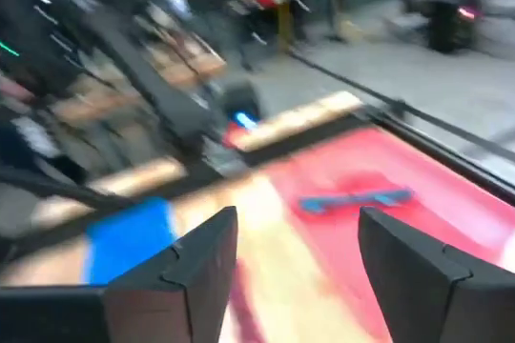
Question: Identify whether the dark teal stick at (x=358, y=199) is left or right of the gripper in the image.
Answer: Right, I think.

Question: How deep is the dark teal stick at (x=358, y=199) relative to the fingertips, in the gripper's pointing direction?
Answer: About 12.4 in.

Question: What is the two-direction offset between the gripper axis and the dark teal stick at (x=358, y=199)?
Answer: Move the gripper 4.5 in right and 5.7 in down.

